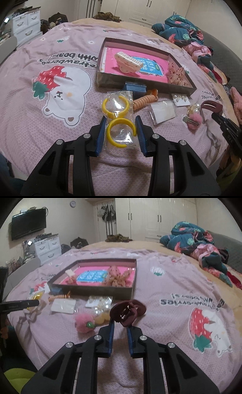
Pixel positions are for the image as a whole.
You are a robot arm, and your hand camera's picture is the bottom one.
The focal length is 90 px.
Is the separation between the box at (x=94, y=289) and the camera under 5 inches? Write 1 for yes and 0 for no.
0
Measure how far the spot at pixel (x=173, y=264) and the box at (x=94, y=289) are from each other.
16.2 inches
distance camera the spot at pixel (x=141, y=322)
6.8 inches
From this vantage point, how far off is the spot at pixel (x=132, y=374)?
3.7 inches
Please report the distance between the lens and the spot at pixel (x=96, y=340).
2.8 inches
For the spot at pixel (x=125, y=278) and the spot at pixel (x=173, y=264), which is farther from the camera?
the spot at pixel (x=173, y=264)
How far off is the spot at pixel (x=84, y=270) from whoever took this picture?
15.7 inches
